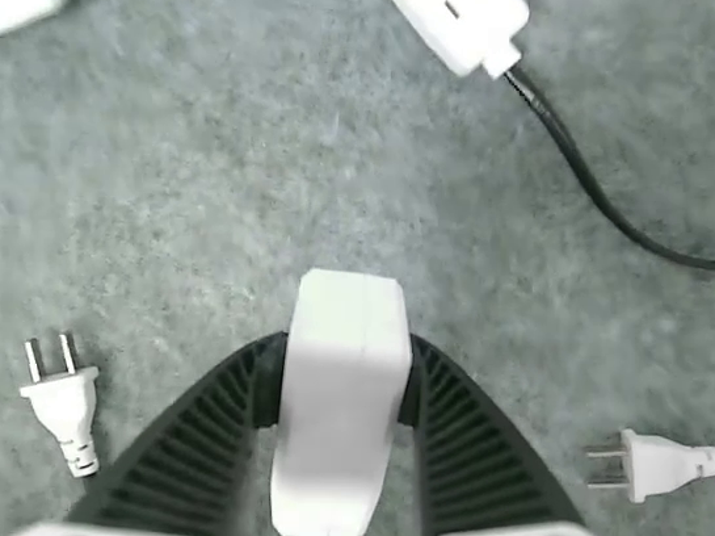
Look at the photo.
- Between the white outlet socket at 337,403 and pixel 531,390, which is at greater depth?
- Pixel 531,390
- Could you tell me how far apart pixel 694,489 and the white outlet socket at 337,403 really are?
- Approx. 18.3 cm
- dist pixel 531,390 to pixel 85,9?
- Approx. 21.6 cm
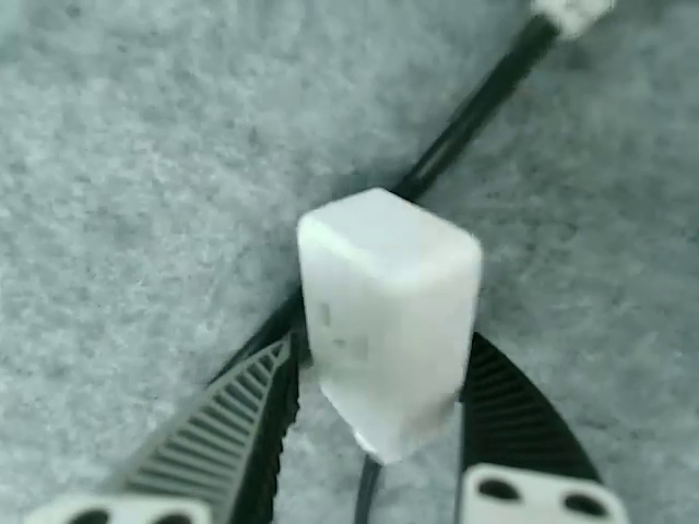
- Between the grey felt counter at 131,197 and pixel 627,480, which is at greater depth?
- Pixel 627,480
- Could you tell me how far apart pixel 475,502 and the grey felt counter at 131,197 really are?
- Approx. 8.6 cm
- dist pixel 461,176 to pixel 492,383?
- Approx. 4.3 cm
